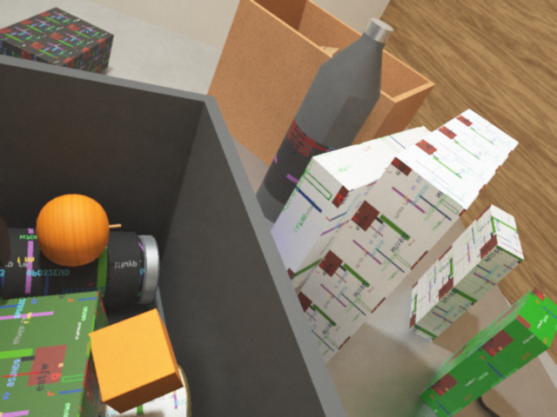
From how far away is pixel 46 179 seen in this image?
17.06 inches

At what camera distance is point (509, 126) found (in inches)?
98.22

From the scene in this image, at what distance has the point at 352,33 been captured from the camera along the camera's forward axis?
83.4 centimetres

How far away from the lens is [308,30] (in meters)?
0.879

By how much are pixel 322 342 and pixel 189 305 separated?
0.435 ft

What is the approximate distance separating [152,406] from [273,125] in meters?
0.516

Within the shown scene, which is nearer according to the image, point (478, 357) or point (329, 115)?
point (478, 357)

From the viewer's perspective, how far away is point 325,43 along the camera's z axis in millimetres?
868

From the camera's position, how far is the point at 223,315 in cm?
36.2

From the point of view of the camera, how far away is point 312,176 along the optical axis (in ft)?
1.637

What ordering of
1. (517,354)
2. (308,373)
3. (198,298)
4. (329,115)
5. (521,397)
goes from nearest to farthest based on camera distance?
1. (308,373)
2. (198,298)
3. (517,354)
4. (329,115)
5. (521,397)

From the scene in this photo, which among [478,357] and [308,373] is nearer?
[308,373]

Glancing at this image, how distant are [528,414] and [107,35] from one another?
2.851 ft

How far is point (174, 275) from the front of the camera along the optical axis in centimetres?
47.4

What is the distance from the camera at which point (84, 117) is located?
1.313 ft

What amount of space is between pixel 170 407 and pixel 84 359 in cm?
12.5

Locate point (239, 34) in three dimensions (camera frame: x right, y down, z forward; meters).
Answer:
(-0.063, -0.285, 0.743)

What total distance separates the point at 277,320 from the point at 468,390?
0.343m

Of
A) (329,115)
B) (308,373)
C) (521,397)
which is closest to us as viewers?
(308,373)

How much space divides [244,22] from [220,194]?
45.3 centimetres

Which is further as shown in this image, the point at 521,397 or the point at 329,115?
the point at 521,397

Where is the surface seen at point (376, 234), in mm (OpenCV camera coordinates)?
(68, 18, 317)

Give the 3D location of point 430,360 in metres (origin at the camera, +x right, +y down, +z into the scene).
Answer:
(0.206, 0.207, 0.616)
